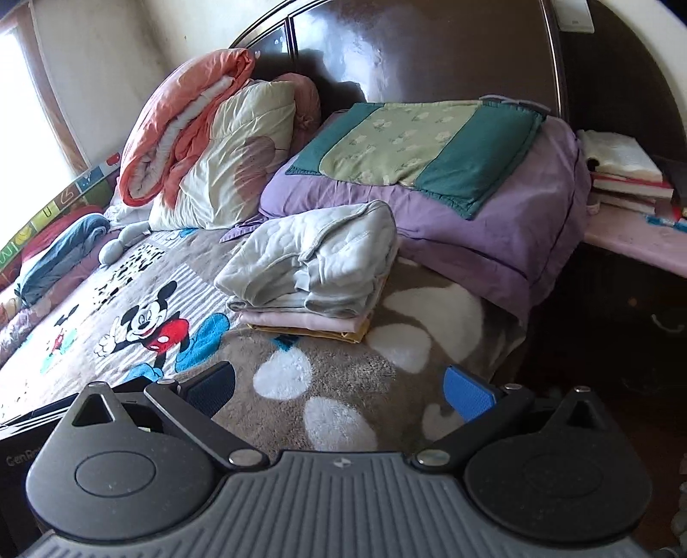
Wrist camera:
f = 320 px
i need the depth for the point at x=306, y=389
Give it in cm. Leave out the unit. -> 29.5
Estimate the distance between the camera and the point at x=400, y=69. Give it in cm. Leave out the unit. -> 60.8
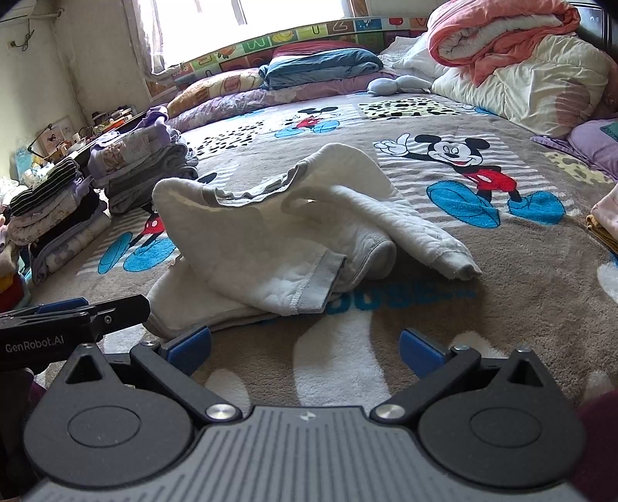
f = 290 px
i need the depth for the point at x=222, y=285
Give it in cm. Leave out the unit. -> 29.5
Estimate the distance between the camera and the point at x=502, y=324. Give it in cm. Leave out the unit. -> 20.8
